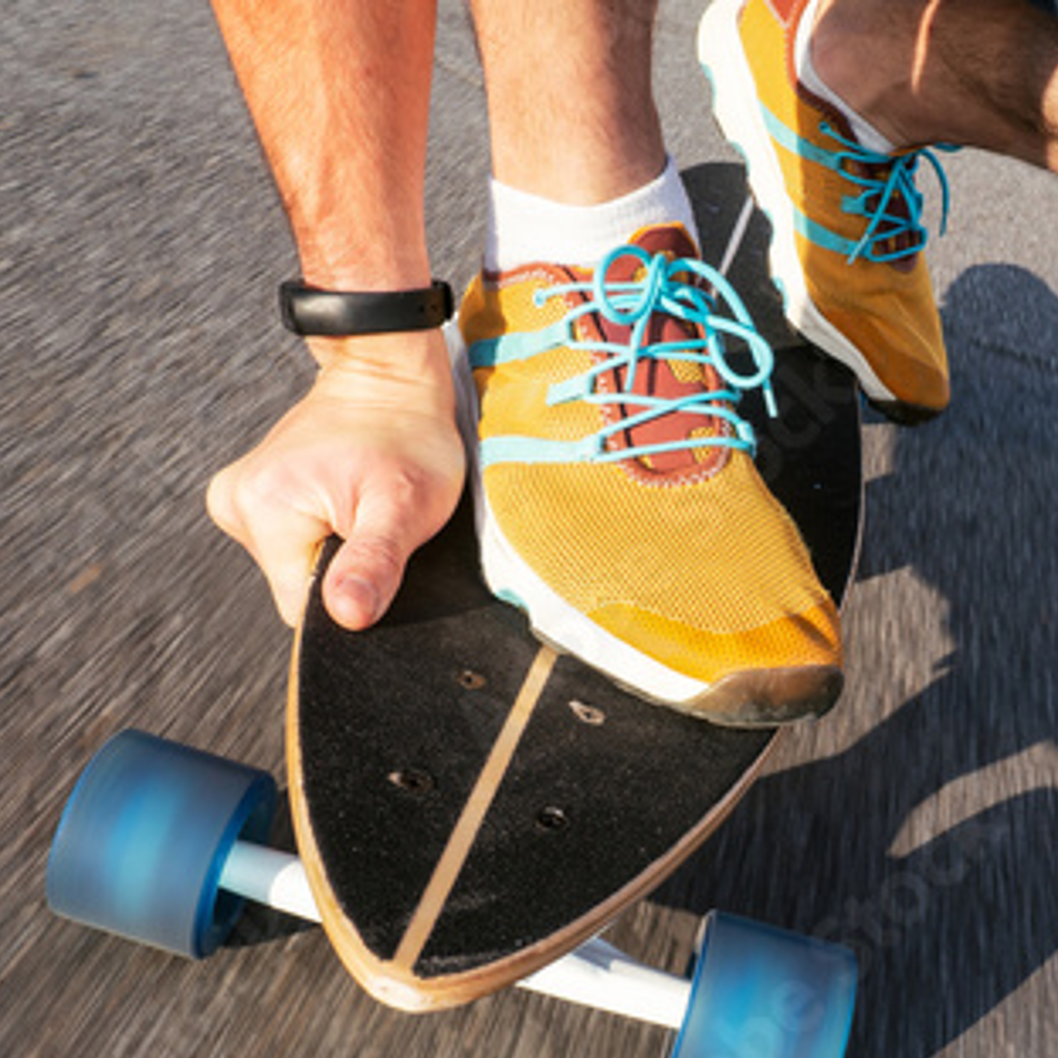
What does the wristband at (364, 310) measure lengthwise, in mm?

Approximately 62 millimeters.

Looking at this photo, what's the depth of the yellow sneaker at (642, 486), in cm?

Approximately 47.2 centimeters.

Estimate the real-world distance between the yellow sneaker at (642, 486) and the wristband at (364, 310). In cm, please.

Approximately 11.7 centimeters.

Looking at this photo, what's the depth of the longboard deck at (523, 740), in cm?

Approximately 43.4 centimeters.

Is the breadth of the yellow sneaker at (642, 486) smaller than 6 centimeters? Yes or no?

No.

